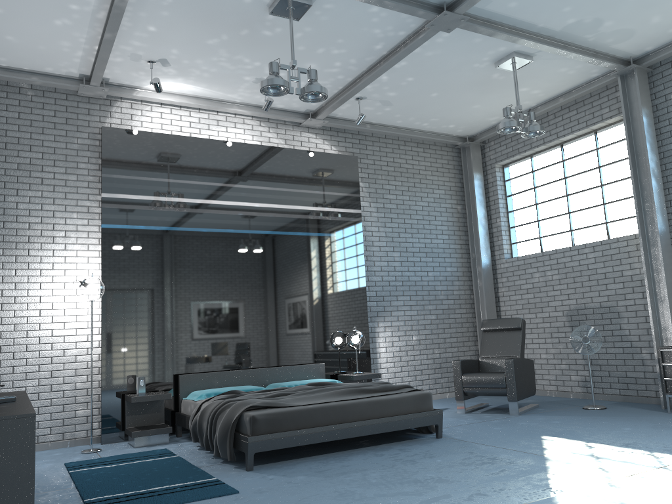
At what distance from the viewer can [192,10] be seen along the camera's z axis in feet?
17.4

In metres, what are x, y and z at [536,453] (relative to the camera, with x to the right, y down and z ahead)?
(1.55, 1.56, 4.51)

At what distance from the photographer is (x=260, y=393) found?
5.71m

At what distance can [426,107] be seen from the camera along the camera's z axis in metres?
7.94

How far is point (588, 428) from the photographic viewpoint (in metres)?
5.44

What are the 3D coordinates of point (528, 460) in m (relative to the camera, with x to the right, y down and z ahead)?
(1.43, 1.54, 4.31)

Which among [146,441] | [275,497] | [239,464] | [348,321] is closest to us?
[275,497]

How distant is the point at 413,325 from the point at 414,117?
299cm

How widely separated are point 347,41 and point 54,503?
4.84 m

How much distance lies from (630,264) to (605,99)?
2.13 metres

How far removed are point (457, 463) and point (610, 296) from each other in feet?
13.2

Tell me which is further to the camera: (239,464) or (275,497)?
(239,464)

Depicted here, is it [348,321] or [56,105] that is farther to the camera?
[348,321]

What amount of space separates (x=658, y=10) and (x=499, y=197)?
365cm

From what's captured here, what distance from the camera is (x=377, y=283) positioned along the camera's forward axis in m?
8.28

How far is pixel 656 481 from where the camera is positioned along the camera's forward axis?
356cm

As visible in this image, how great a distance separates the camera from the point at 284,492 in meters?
3.80

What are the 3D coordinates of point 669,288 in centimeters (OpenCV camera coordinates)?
(367, 40, 639)

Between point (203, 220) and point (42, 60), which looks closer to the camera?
point (42, 60)

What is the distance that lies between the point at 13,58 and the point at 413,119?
501 centimetres

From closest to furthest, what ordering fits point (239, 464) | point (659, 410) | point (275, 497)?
point (275, 497)
point (239, 464)
point (659, 410)

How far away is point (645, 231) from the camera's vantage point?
668 centimetres

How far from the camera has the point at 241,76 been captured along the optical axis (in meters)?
6.68
